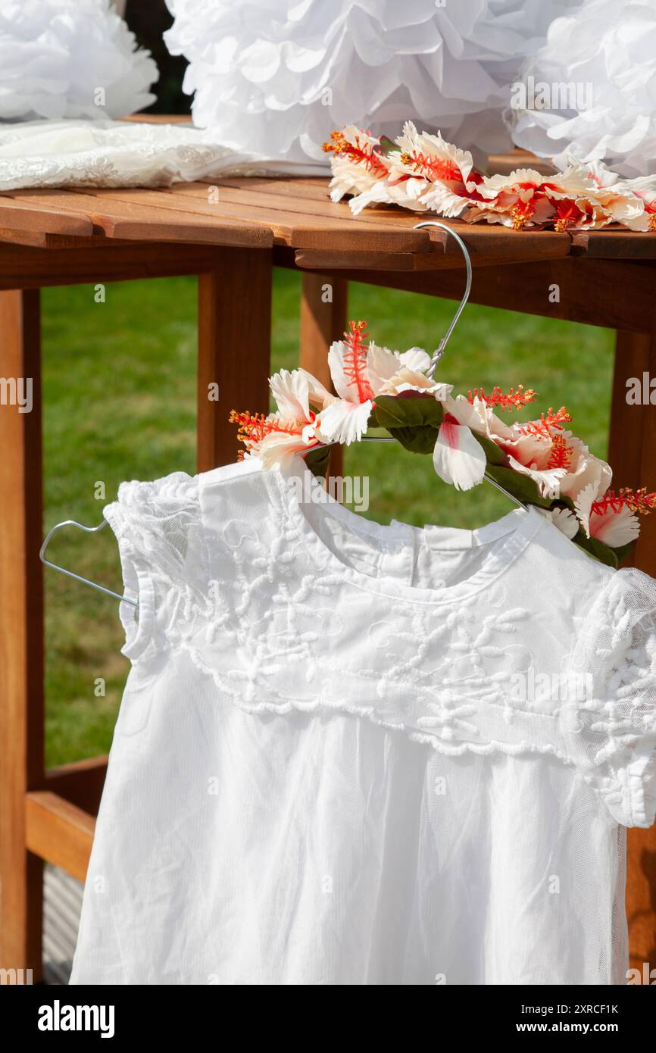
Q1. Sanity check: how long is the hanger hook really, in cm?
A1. 6.7 cm

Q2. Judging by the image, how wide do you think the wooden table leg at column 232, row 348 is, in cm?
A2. 4.4 cm

